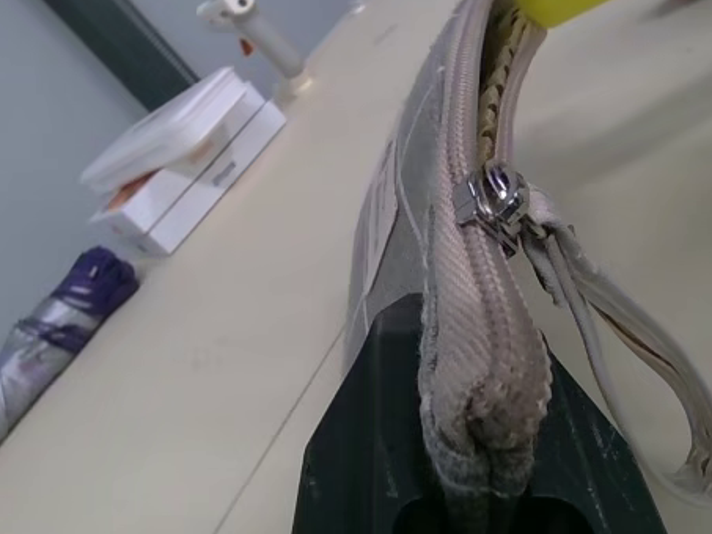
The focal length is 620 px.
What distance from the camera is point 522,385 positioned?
5.9 centimetres

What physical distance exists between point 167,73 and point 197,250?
518mm

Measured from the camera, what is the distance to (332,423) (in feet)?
0.22

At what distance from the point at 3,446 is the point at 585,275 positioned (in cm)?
49.9

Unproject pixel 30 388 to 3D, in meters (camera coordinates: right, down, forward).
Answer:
(-0.249, 0.094, 0.486)

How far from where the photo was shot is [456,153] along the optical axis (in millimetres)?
86

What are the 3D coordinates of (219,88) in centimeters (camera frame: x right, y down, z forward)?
(-11.4, -14.9, 52.2)

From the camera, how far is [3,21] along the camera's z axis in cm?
84.9

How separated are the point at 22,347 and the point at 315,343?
310 mm

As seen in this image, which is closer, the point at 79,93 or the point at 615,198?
the point at 615,198

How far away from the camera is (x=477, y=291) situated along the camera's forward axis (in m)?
0.07

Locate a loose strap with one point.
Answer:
(651, 369)

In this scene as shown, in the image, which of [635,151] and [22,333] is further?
[22,333]

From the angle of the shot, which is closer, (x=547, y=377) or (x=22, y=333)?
(x=547, y=377)

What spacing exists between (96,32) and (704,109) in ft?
2.89

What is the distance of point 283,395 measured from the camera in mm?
274

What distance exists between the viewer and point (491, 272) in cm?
6.8

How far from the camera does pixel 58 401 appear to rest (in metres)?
0.46
